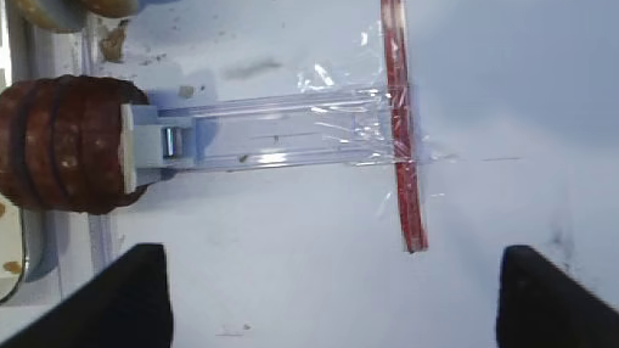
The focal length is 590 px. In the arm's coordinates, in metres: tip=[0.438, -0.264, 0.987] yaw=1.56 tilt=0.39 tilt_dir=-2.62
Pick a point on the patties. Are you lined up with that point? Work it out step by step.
Patties: pixel (57, 145)
Spot straight below the gripper: (405, 177)
Error right in the picture ≈ -0.145 m
Error up in the picture ≈ 0.018 m
Picture right, in the arm's axes = (cos(yaw), sin(yaw)) = (cos(1.56), sin(1.56)) = (0.011, 1.000)
Picture up, in the arm's axes = (-sin(yaw), cos(yaw)) = (-1.000, 0.011)
Move = error right × picture right + error up × picture up = -0.145 × (0.011, 1.000) + 0.018 × (-1.000, 0.011) = (-0.020, -0.145) m
Goal = tip + move = (0.438, -0.264) + (-0.020, -0.145) = (0.418, -0.409) m
Distance to move = √((-0.020)² + (-0.145)²) = 0.146 m
Lined up (within 0.02 m)? 0.146 ≥ 0.02, so no
